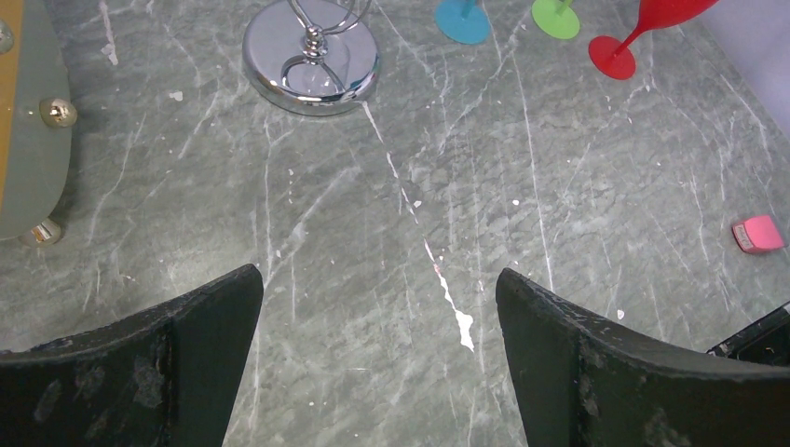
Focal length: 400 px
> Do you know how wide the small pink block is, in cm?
5.0 cm
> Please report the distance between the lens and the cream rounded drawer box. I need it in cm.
28.7 cm
